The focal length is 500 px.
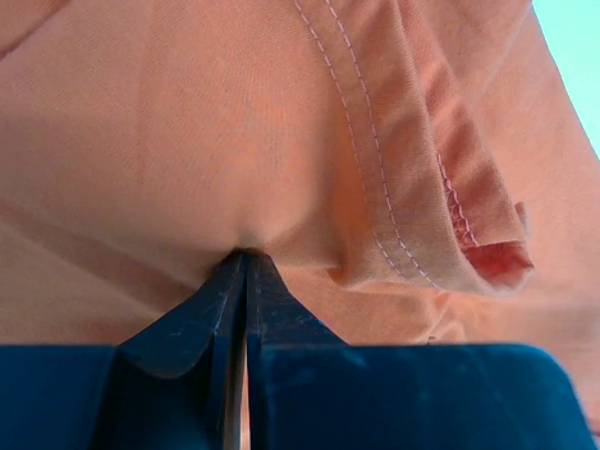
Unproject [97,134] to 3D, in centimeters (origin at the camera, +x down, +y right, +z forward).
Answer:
(-2.0, -4.6, 10.9)

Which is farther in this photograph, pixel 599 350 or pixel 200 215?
pixel 599 350

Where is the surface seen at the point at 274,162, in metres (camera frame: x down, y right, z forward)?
(-0.017, -0.007, 0.132)

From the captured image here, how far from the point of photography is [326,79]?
0.131 meters

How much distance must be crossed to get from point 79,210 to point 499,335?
18.9 centimetres

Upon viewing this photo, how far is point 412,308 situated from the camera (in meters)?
0.185

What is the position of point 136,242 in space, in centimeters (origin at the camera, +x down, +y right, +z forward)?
(0.4, -4.2, 12.5)

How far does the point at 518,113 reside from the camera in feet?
0.552

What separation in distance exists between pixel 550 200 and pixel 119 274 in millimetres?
159

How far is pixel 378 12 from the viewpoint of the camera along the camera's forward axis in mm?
125

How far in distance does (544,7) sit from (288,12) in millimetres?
84

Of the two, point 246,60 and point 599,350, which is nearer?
point 246,60

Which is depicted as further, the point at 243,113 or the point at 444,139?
the point at 444,139

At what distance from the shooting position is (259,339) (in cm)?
8.2

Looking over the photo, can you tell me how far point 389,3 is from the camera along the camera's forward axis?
0.125 metres

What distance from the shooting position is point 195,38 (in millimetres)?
111

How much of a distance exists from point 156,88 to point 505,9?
9.8cm

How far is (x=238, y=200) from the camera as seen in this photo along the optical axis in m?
0.130

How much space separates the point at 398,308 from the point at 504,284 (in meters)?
0.038

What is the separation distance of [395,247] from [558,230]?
0.091m

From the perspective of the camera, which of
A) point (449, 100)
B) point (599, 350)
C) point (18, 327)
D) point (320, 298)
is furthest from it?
point (599, 350)

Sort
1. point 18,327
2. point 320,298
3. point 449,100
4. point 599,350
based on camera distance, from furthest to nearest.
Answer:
point 599,350, point 320,298, point 449,100, point 18,327

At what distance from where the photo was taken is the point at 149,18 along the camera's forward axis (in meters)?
0.105
